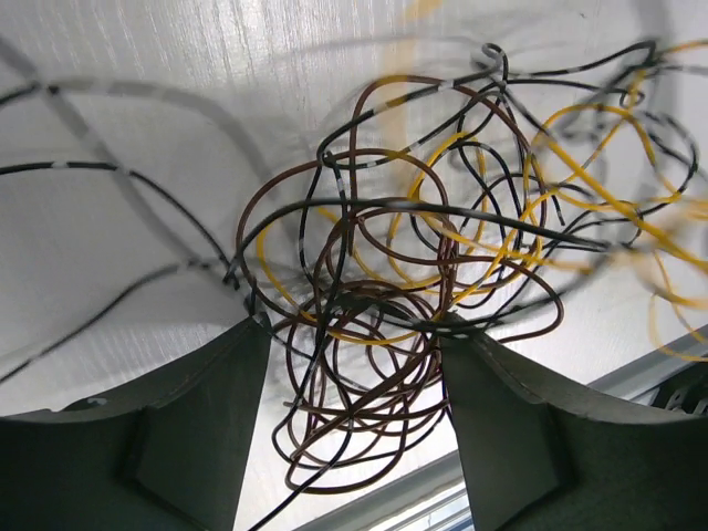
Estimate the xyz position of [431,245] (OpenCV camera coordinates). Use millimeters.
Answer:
(34, -13, 161)

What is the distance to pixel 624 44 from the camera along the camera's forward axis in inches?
5.74

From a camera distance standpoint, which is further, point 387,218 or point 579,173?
point 579,173

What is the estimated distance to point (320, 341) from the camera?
153 mm

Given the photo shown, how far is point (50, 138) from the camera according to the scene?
0.099m

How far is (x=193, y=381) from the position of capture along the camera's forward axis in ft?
0.288

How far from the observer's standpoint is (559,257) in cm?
19.6

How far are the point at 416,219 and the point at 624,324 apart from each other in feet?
0.621

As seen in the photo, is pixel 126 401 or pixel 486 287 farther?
pixel 486 287

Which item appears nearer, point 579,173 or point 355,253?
point 355,253

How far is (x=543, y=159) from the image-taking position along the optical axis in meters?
0.161

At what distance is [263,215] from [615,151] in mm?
149

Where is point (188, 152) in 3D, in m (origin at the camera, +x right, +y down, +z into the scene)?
(-0.040, -0.033, 0.112)

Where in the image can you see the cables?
(376, 333)

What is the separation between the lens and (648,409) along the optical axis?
6.8cm

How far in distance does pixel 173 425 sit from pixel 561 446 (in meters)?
0.063

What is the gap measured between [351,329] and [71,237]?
0.096 m

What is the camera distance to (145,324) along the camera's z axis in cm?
13.3
